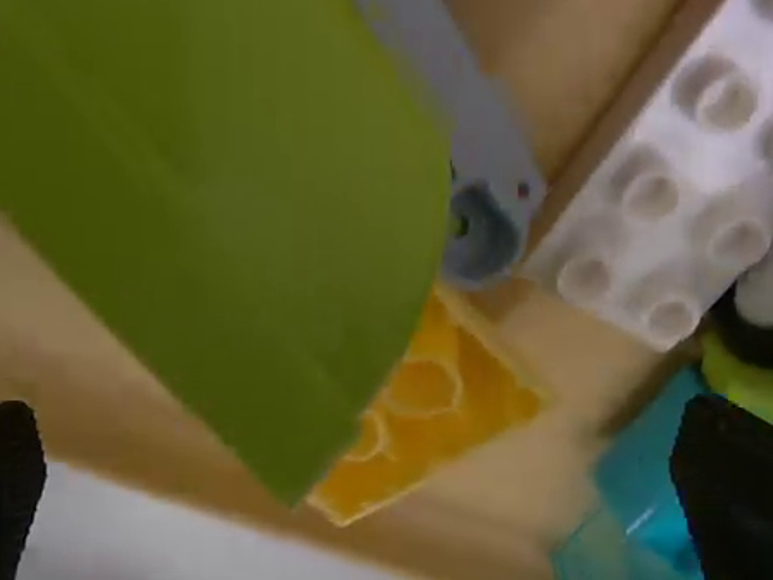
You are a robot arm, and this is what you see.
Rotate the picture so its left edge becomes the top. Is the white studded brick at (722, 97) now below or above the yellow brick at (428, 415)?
Below.
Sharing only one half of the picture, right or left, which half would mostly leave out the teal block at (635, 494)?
Left.
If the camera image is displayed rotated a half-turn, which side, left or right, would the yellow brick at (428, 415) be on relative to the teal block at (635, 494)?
Right.
